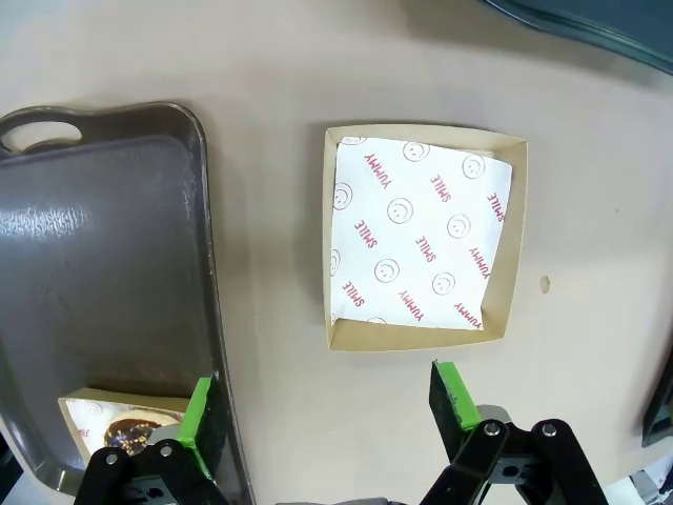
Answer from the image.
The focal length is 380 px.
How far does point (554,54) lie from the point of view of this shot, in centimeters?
22.7
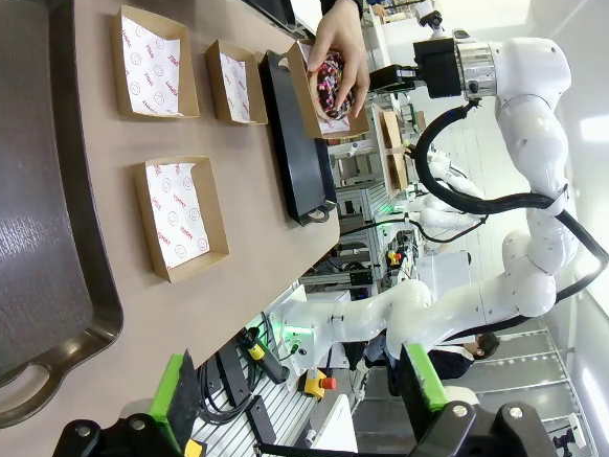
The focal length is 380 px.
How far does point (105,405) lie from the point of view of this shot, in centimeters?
32.4
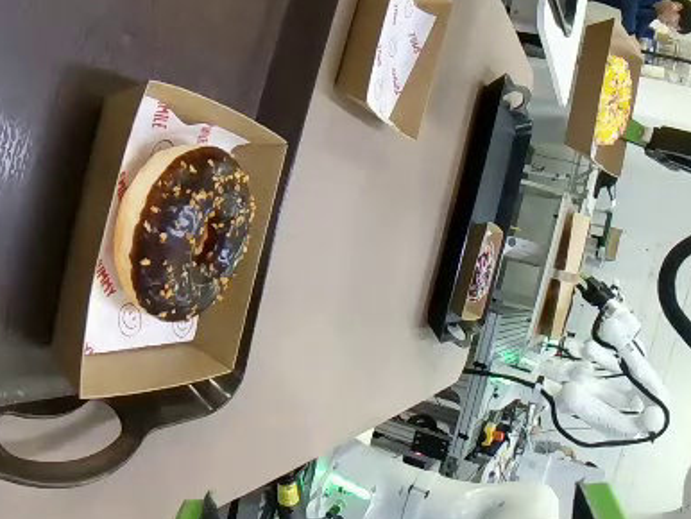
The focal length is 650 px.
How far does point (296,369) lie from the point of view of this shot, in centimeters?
55.0
